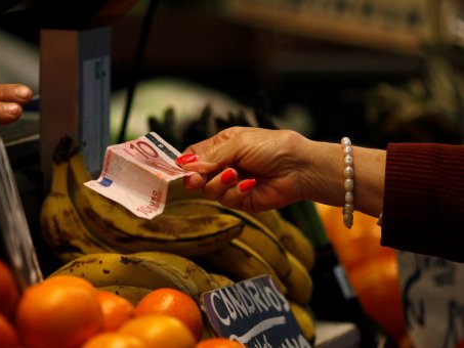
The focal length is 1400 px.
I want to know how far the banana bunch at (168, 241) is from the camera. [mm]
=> The depth is 1299 mm.
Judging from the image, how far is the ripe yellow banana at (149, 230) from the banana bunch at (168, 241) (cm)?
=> It's about 2.1 cm.
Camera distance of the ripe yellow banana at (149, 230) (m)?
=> It's roughly 1.303 m from the lens.
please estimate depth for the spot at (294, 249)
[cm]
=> It's about 145.0 cm away.
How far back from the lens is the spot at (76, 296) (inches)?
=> Close to 38.4 in.
